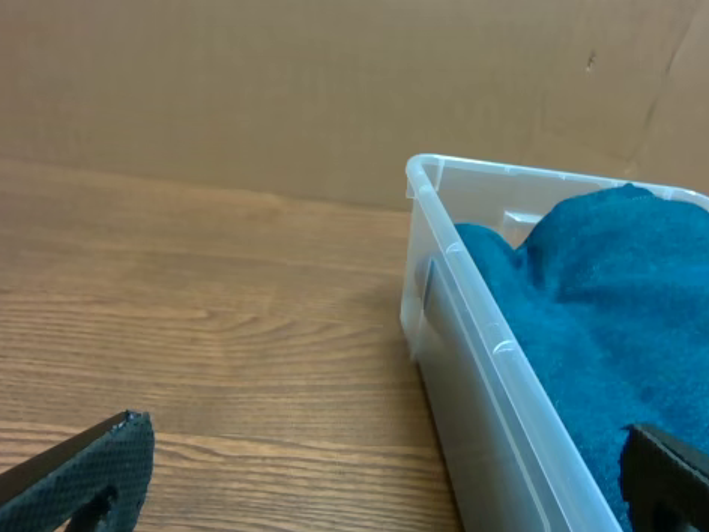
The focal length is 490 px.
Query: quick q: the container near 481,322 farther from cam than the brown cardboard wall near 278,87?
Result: no
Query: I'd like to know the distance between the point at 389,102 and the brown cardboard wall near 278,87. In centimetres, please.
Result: 12.9
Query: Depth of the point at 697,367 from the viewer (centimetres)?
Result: 21.1
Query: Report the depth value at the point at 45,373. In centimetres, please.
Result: 32.0
